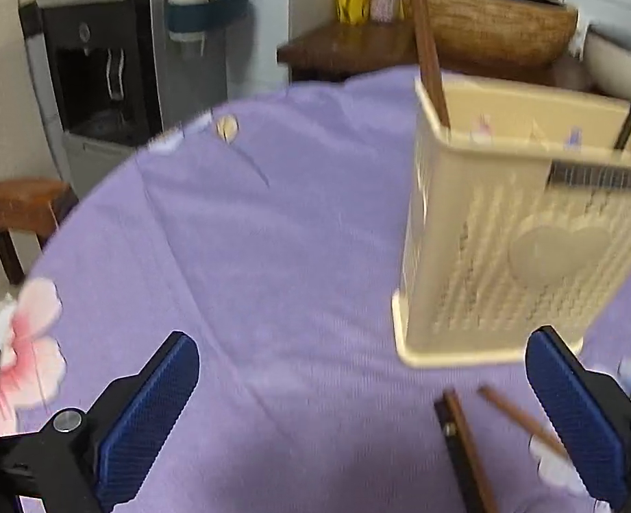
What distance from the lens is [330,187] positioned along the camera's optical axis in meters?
0.384

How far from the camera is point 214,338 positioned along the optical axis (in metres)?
0.266

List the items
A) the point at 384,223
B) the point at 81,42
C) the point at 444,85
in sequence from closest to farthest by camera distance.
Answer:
the point at 444,85 → the point at 384,223 → the point at 81,42

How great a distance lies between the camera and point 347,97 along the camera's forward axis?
50.0cm

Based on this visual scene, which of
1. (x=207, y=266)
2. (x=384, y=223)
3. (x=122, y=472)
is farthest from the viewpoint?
(x=384, y=223)

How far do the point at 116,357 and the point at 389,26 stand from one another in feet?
3.139

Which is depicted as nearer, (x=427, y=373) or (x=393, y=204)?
(x=427, y=373)

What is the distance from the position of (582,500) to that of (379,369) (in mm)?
149

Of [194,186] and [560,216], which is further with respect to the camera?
[194,186]

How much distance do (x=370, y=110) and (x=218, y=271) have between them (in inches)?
11.39

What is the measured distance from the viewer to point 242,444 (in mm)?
214

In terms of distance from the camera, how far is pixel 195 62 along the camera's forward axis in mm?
778

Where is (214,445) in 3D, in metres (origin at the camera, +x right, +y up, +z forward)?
(-0.058, -0.105, 0.212)

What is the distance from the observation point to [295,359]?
10.07 inches

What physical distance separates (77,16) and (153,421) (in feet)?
2.750

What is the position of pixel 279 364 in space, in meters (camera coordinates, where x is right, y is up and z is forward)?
(-0.023, -0.066, 0.253)

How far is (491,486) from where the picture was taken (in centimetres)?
18.8

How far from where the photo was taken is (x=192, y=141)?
0.445 meters

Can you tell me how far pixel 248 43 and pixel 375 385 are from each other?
0.837 m

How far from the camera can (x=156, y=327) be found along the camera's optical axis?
270 mm

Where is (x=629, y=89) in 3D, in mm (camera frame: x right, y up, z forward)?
(555, 287, 550)

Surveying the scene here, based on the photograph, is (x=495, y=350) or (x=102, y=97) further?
(x=102, y=97)

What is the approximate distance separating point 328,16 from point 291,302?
0.893m
